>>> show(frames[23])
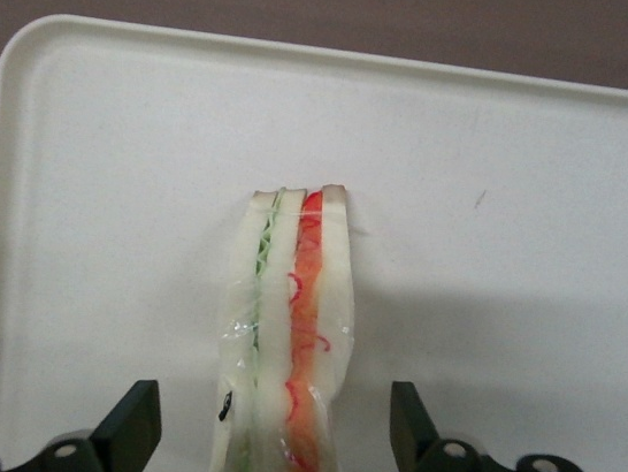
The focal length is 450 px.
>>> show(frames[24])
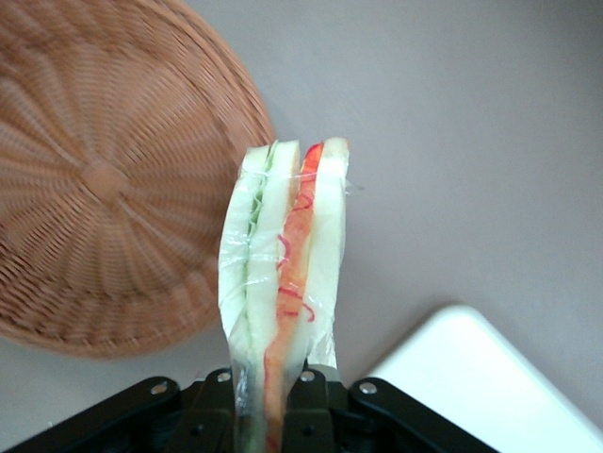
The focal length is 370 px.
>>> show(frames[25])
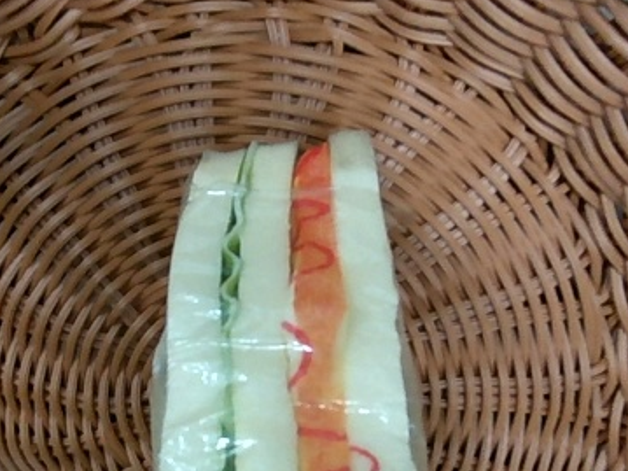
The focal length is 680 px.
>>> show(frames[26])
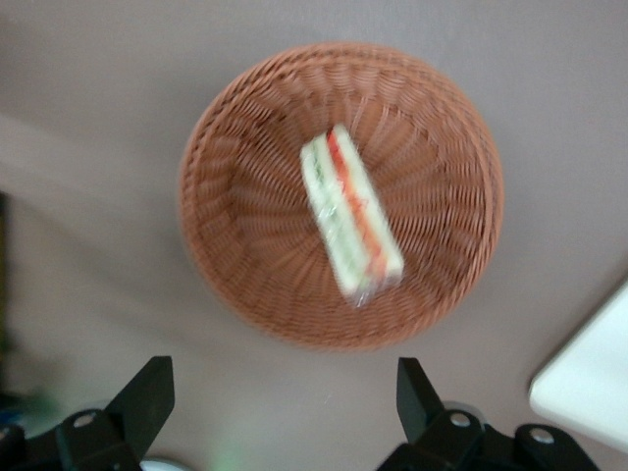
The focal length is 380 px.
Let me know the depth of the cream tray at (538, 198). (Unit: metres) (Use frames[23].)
approx. 0.219 m
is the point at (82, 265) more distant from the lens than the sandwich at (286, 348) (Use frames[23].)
yes
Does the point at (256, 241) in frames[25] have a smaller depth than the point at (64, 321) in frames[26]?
yes
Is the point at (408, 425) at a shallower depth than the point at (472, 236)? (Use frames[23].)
yes
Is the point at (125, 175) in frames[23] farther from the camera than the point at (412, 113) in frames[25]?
yes
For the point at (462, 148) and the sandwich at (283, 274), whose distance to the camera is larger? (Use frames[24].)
the point at (462, 148)
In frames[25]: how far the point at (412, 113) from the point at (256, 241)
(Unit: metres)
approx. 0.064 m
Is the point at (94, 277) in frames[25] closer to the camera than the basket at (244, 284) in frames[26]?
yes
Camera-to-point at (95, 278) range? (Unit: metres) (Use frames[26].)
approx. 0.468 m
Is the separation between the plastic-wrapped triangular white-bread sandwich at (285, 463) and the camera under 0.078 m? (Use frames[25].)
no
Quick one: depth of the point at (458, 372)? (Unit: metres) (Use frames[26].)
approx. 0.472 m
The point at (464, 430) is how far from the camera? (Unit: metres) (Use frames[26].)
approx. 0.099 m
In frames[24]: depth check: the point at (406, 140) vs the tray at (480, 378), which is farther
the tray at (480, 378)
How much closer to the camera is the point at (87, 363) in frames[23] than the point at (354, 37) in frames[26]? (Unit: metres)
0.108 m
